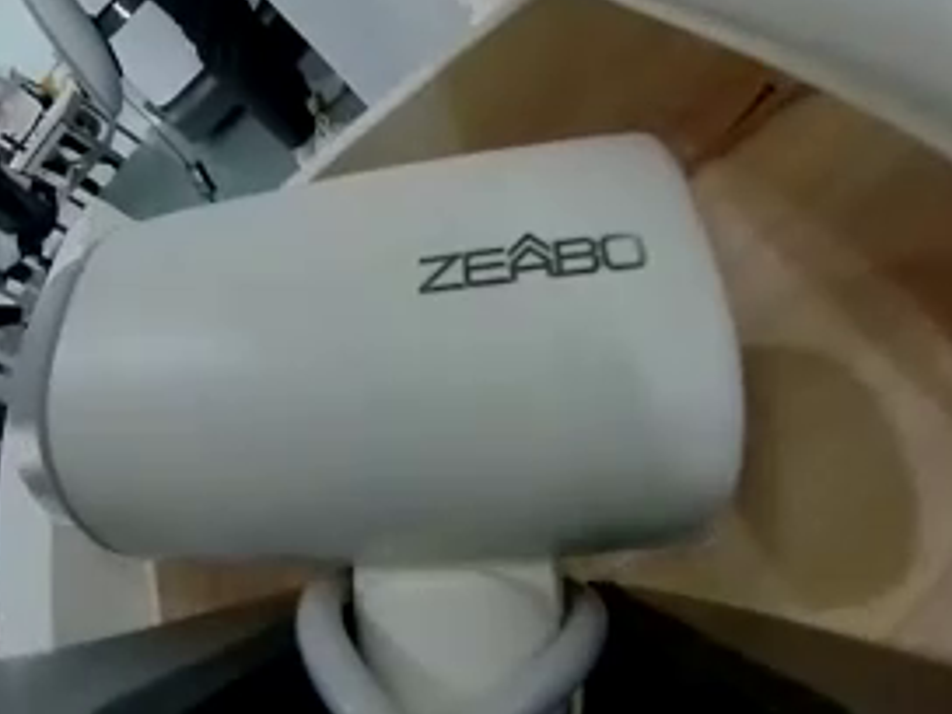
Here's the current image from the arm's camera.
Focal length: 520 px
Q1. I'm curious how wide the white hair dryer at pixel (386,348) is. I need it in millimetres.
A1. Approx. 64 millimetres.

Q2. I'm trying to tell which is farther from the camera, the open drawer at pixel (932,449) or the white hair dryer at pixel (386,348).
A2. The open drawer.

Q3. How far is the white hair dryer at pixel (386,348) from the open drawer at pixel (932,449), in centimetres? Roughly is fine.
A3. Approx. 14 centimetres.

